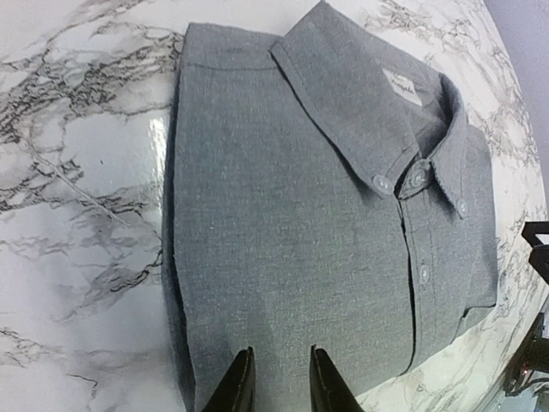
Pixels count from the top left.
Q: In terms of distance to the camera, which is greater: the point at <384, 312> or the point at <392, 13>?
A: point at <392, 13>
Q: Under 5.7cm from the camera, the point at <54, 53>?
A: no
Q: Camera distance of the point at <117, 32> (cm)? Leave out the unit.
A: 12.2
